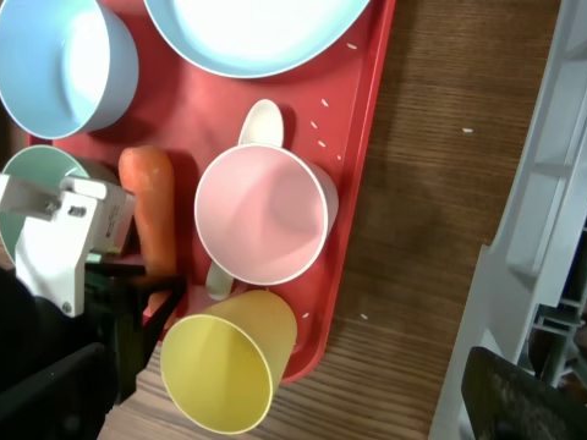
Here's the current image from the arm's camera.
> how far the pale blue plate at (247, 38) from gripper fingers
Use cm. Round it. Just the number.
25
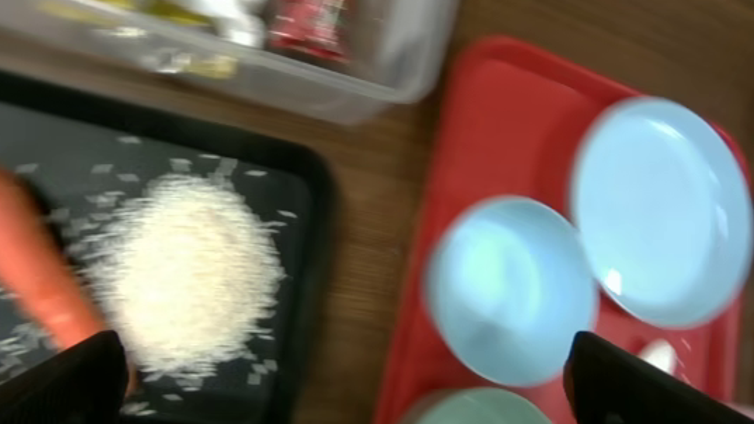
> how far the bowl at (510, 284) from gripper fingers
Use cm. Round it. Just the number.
27
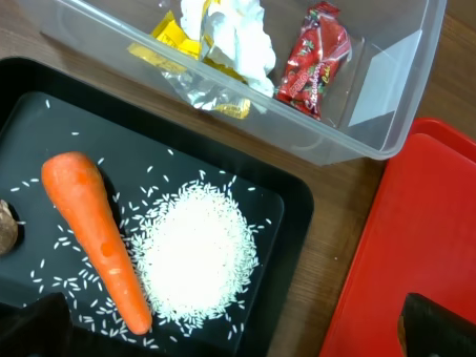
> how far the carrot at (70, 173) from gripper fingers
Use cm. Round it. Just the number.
20
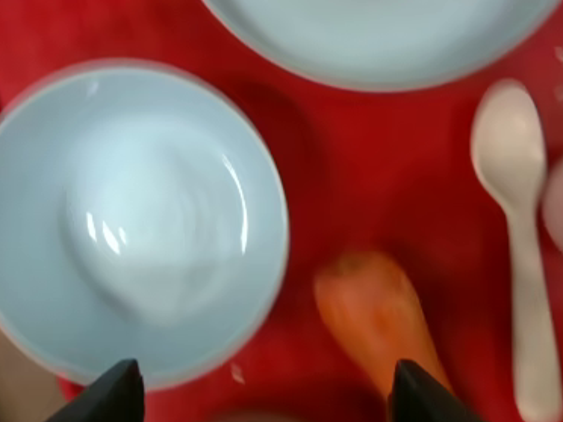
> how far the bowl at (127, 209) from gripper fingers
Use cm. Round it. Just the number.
15
